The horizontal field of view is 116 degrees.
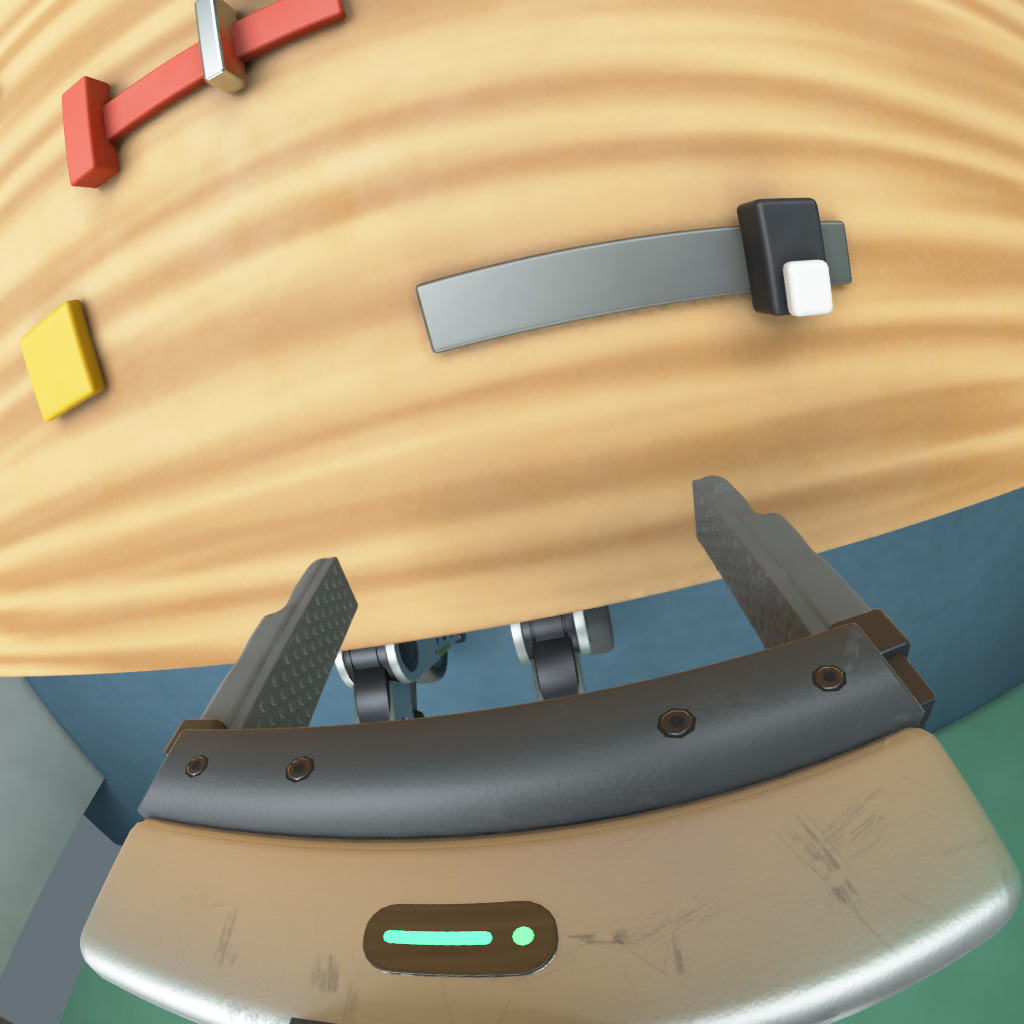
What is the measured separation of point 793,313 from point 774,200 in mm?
42

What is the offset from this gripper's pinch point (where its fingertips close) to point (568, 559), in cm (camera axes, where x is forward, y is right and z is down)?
(7.5, 2.5, 1.1)

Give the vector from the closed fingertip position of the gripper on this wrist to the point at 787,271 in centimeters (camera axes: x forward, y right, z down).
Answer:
(-0.9, 9.4, -9.4)

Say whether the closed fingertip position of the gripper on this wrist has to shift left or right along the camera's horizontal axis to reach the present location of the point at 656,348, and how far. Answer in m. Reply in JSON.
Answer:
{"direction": "right", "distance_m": 0.056}

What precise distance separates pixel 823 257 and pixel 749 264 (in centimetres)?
2.9

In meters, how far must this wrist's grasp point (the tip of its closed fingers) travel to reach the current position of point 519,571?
0.080

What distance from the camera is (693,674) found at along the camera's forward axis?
0.200ft

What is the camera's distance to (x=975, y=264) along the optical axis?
158mm

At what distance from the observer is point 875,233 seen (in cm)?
15.9

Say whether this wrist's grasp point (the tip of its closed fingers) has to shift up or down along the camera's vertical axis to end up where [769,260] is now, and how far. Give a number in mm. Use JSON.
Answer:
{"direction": "up", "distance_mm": 100}

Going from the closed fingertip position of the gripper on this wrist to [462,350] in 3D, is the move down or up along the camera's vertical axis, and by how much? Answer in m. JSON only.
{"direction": "up", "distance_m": 0.073}

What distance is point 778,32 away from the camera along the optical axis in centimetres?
12.3

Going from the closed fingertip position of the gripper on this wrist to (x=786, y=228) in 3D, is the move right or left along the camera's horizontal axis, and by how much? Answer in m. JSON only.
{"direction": "right", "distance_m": 0.096}

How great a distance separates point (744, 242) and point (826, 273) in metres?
0.034

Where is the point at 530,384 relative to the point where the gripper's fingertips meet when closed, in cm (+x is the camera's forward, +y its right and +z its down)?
(4.2, 0.6, -6.1)

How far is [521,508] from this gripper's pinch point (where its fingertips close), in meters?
0.066

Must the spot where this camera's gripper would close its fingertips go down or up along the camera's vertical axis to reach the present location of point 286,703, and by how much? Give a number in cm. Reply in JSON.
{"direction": "down", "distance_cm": 3.5}

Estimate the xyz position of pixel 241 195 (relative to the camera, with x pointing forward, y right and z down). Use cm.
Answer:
(15.8, -11.0, -12.9)

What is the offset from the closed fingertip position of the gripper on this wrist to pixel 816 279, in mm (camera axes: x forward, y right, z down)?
(-11, 105, -92)

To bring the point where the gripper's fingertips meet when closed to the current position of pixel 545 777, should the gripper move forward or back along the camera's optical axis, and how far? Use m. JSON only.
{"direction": "back", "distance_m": 0.100}
